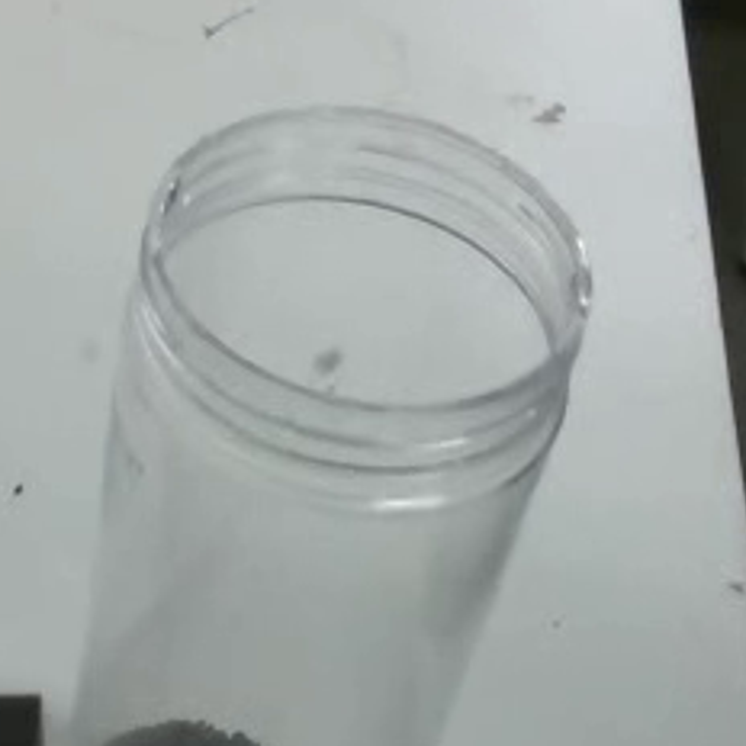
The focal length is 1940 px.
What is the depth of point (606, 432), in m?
0.492
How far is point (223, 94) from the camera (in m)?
0.564
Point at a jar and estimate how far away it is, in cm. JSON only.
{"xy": [332, 570], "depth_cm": 26.5}
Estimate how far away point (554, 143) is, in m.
0.564
